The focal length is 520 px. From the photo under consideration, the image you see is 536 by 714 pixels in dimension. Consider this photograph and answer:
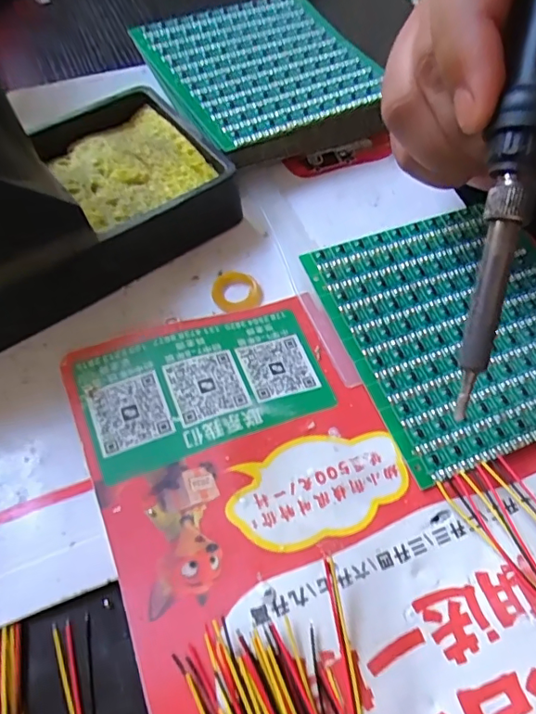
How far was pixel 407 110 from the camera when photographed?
166 mm

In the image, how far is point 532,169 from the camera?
0.444 ft

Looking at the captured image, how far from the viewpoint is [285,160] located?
0.25 metres

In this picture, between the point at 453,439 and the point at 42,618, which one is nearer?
the point at 42,618

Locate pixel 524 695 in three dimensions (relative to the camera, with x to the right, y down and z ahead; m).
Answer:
(0.069, 0.091, 0.129)

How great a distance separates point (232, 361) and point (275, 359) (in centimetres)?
1.6

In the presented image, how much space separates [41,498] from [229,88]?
0.19 m

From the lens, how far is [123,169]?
21.5cm

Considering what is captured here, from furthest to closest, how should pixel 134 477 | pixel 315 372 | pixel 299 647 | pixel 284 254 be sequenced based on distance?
pixel 284 254 → pixel 315 372 → pixel 134 477 → pixel 299 647

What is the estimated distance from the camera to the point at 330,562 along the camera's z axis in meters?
0.15

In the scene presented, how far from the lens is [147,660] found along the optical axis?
13.4cm

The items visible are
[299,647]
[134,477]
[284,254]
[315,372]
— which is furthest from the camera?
[284,254]

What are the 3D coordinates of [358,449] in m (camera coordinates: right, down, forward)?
(0.030, 0.031, 0.168)

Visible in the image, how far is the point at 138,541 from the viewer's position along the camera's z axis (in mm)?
153

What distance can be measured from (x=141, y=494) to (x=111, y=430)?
0.078 feet

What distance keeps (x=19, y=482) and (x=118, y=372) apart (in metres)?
0.05

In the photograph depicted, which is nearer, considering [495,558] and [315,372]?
[495,558]

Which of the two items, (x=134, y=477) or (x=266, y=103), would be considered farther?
(x=266, y=103)

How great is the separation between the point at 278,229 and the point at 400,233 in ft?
0.17

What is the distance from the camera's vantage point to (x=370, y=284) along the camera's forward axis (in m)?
0.20

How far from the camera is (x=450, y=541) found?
0.503 feet

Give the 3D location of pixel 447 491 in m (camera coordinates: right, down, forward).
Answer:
(0.058, 0.043, 0.160)

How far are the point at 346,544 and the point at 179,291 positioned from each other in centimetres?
11.7
